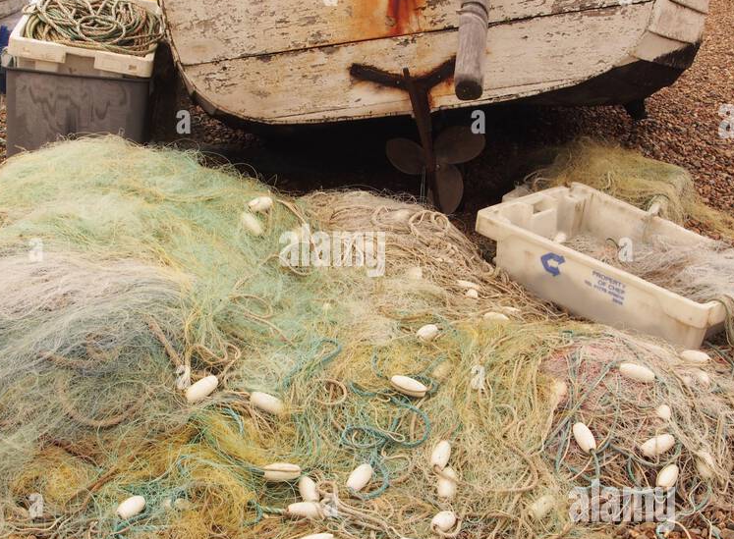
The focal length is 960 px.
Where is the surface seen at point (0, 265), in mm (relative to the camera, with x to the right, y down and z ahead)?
(-1614, -17, 4192)

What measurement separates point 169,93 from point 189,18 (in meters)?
1.51

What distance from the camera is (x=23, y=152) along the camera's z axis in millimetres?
5929

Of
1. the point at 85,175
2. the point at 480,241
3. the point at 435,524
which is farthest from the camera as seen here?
the point at 480,241

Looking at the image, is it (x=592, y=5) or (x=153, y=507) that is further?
(x=592, y=5)

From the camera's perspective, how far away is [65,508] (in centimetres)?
359

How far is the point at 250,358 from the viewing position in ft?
13.8

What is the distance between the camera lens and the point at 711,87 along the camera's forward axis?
9.61 m

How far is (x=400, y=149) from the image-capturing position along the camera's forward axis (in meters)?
6.24

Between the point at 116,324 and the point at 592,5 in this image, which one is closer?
the point at 116,324

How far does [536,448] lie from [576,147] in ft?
11.4

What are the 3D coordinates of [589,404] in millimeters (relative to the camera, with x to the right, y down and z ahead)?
(928, 565, 4061)

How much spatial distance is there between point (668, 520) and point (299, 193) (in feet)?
11.8

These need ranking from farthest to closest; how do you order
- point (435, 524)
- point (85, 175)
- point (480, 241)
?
point (480, 241) > point (85, 175) > point (435, 524)

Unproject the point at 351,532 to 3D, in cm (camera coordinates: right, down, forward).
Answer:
(-6, 97, 353)

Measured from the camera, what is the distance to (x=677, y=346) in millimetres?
4654

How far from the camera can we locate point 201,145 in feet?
23.5

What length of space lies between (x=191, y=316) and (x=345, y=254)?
1.24m

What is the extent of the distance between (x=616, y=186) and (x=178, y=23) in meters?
2.96

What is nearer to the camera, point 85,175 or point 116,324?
point 116,324

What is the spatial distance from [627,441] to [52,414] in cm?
230

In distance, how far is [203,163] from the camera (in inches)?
256

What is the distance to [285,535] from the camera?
3518mm
